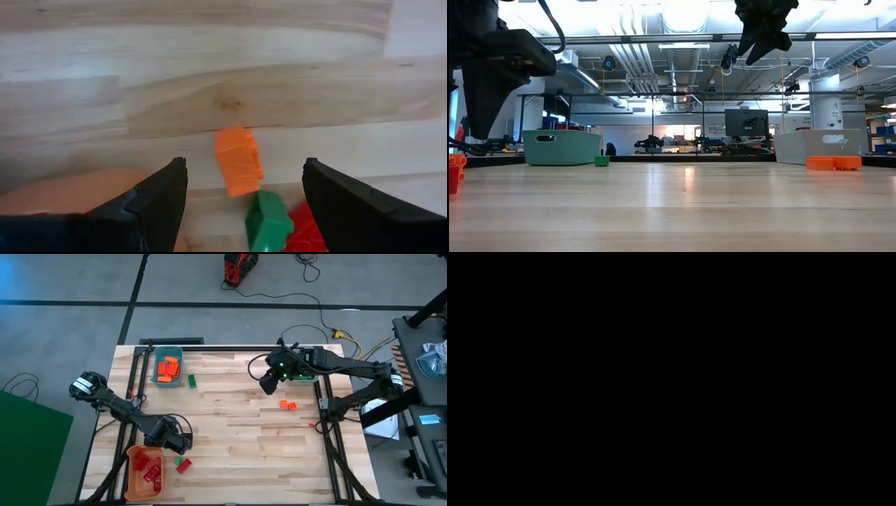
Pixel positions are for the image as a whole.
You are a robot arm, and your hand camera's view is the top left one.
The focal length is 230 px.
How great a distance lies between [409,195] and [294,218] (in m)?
0.098

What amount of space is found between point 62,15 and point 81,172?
10.2 cm

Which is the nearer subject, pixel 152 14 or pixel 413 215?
pixel 413 215

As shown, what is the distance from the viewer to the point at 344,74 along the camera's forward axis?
0.143 meters

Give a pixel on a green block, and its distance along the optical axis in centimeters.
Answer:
(269,221), 14.5 centimeters

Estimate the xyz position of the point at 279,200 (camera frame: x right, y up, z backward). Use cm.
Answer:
(3.9, -5.3, -16.6)

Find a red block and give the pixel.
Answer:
(305, 229)

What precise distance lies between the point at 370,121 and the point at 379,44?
0.165 ft

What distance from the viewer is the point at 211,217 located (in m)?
0.180

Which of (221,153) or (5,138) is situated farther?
(5,138)

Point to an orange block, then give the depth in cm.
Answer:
[239, 161], 12.7 cm

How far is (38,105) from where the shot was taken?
0.143 m

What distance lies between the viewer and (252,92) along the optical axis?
145mm

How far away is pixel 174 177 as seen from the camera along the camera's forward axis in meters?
0.083

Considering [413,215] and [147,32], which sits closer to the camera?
[413,215]

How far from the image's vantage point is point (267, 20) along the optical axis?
13.0 cm

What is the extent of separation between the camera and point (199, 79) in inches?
5.55

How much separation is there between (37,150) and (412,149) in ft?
0.880

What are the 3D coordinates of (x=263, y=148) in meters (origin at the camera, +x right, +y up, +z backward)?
(0.026, -0.014, -0.160)

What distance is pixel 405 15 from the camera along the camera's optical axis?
0.434 ft
